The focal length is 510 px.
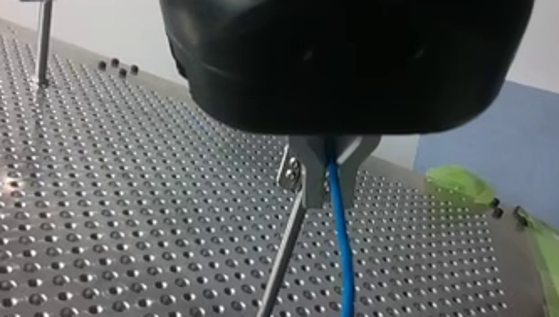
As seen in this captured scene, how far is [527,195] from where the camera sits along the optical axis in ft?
2.404

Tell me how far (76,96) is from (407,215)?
377 millimetres

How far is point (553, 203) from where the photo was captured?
2.370 feet

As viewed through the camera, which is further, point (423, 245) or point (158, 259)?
point (423, 245)

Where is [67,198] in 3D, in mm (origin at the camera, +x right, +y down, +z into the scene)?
(-157, 30, 382)

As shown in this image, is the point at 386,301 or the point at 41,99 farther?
the point at 41,99

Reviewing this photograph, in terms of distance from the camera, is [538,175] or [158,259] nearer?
[158,259]

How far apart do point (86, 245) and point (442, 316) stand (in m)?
0.261

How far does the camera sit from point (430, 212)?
0.546 metres

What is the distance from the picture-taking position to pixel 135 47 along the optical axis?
47.37 inches

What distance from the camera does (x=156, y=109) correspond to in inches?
23.34

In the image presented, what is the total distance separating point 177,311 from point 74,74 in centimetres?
41.2

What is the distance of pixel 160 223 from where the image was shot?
0.386 meters

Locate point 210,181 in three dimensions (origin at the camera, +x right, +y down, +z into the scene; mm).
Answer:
(-63, 22, 468)

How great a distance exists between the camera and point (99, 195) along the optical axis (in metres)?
0.403

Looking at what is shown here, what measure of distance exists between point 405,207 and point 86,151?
1.055ft

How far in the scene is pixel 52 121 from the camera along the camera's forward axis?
0.492m
